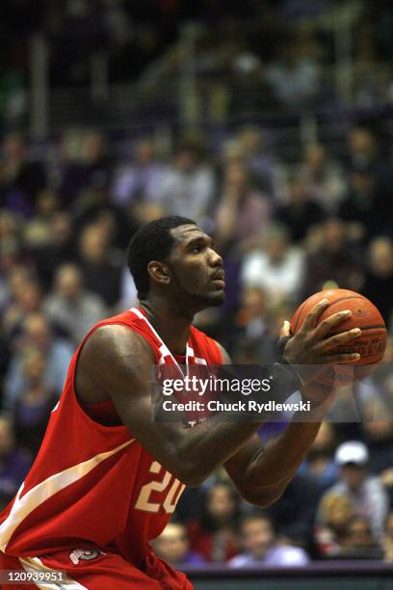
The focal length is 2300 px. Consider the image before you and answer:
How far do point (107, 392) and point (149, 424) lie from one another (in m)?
0.51

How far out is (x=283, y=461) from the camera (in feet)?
28.5

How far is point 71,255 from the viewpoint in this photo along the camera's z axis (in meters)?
22.9

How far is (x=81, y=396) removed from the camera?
28.1 ft

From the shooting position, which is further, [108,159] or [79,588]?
[108,159]

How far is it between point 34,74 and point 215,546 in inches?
577

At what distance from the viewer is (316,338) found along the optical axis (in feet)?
23.9

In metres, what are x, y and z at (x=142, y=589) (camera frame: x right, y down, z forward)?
(-0.20, 1.07, 8.35)

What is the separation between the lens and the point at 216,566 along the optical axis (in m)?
13.5

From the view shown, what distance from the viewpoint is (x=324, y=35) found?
2630 centimetres

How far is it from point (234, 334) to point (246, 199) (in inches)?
115

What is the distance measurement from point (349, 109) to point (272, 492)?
15335 millimetres

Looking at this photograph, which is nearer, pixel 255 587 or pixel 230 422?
pixel 230 422

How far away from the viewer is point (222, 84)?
26969mm

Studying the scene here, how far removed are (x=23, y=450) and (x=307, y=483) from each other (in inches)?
131

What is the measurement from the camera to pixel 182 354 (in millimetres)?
9102

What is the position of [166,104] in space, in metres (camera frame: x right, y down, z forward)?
(-0.36, -2.28, 27.55)

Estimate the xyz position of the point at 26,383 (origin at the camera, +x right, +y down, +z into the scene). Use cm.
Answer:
(-148, 76, 1997)

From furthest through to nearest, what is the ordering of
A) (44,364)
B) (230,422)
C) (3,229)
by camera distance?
(3,229) → (44,364) → (230,422)

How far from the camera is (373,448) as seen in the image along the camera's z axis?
55.1 feet

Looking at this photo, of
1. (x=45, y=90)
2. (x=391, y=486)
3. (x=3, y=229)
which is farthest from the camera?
(x=45, y=90)

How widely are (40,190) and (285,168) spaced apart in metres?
3.30

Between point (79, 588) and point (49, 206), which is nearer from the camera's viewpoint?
point (79, 588)
